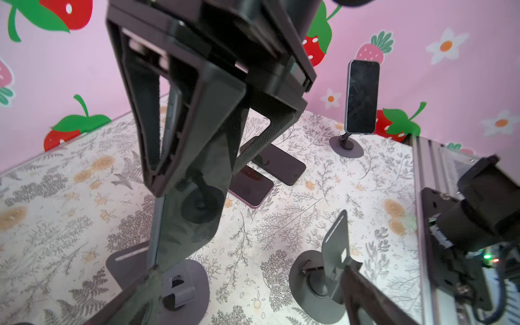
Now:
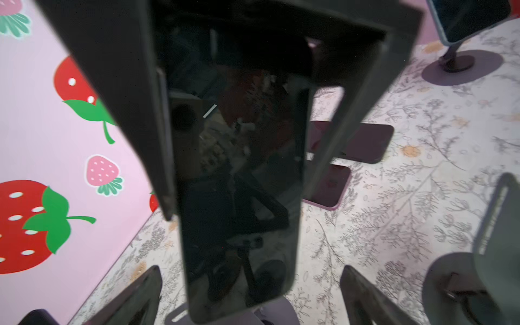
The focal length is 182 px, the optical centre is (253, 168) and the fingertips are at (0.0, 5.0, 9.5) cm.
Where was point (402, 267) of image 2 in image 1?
[285, 254]
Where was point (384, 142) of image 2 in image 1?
[298, 174]
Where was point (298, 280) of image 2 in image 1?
[214, 253]
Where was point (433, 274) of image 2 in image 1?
[299, 260]
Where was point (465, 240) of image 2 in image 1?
[318, 244]
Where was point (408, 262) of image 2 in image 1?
[289, 251]
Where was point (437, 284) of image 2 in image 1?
[299, 265]
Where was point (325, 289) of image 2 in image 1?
[234, 262]
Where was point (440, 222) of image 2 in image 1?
[310, 232]
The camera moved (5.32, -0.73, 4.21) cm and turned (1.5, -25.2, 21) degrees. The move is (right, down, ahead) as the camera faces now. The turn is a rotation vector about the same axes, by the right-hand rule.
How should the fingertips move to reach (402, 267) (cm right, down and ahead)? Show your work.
Match in image 1: (285, 254)
Lens distortion: small, but non-square pixels can throw off triangulation
Depth ≈ 17.6 cm
Right of the camera ≈ 14.5 cm
Down from the camera ≈ 9.0 cm
Offset = (right, down, depth) − fingertips = (14.5, 9.0, 17.6) − (0.0, 5.0, 9.5) = (14.5, 4.0, 8.1) cm
Between the fingers? no
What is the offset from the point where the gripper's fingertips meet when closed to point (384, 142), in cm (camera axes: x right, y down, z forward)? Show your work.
Match in image 1: (298, 174)
Lens distortion: small
Corrected for the turn = (298, 174) rotated by (-1.5, 25.2, -21) degrees = (398, 143)
Shift in x = 398 − 384 = 14 px
Pixels from centre = 398 − 253 = 145 px
Depth = (focal length × move right − pixels from centre × move ahead) / shift = (182 × 5.32 − 145 × 4.21) / 14 = (968.24 − 610.45) / 14 = 357.79 / 14 = 25.6 cm
Right of the camera ≈ 18.5 cm
Down from the camera ≈ -3.4 cm
Offset = (right, down, depth) − fingertips = (18.5, -3.4, 25.6) − (0.0, 5.0, 9.5) = (18.5, -8.4, 16.1) cm
Between the fingers? no
